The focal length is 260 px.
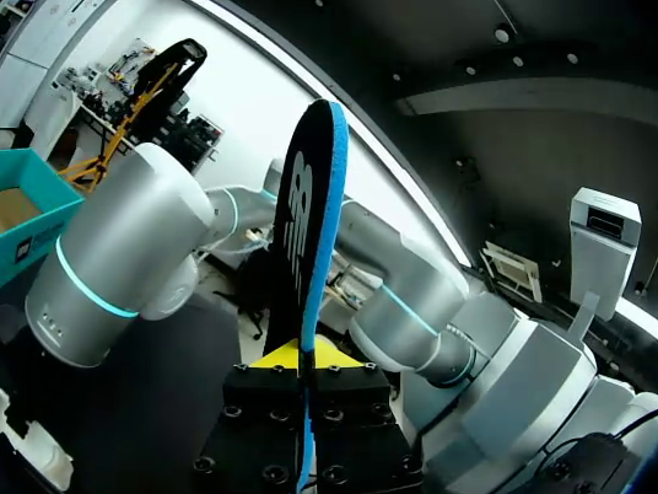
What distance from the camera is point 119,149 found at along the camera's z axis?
216.1 centimetres

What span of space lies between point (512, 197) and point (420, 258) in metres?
3.526

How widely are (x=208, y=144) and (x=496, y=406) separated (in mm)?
2768

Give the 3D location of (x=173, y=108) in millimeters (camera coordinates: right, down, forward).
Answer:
(-1567, -1417, 2032)

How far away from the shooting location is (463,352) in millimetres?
432

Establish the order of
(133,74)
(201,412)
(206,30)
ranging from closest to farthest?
(201,412) → (133,74) → (206,30)

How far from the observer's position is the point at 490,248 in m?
3.290

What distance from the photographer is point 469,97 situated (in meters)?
1.764

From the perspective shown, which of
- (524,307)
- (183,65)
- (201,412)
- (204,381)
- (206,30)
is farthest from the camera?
(524,307)

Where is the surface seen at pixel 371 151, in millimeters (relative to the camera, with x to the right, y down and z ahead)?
(601, -1310, 3401)

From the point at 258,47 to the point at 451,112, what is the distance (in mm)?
2479

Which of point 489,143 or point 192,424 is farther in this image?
point 489,143

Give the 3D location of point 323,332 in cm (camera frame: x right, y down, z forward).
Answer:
(-7.6, 136.7, 400.9)

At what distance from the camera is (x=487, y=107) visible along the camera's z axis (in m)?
1.682

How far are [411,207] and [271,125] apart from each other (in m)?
2.418

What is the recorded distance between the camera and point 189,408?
42.7 cm

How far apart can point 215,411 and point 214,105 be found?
9.806ft

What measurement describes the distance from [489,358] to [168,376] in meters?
0.695

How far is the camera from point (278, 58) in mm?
2387

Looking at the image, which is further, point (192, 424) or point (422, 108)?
point (422, 108)

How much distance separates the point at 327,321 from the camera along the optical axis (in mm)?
3976

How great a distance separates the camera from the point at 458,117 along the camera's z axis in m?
2.557

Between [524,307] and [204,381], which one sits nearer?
[204,381]
